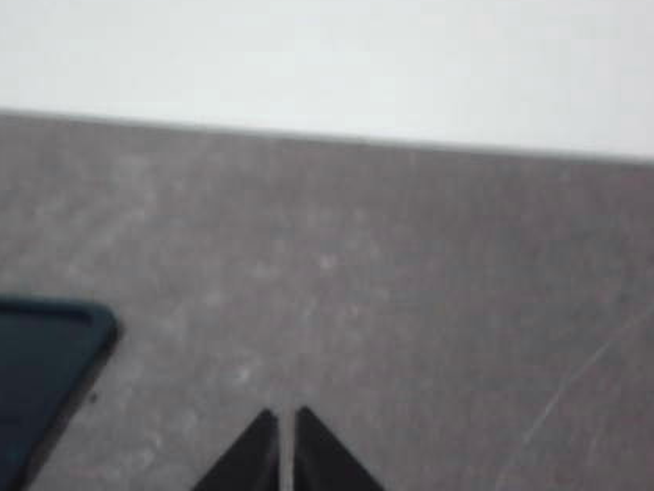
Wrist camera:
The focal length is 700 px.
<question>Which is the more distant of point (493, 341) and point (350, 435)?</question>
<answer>point (493, 341)</answer>
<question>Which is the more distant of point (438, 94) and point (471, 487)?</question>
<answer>point (438, 94)</answer>
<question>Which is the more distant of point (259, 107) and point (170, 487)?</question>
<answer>point (259, 107)</answer>
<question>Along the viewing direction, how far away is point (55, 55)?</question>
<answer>about 28.0 inches</answer>
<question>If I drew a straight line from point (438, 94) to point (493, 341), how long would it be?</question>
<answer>about 13.9 inches</answer>
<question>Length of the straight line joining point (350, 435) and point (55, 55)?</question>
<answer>about 22.0 inches</answer>
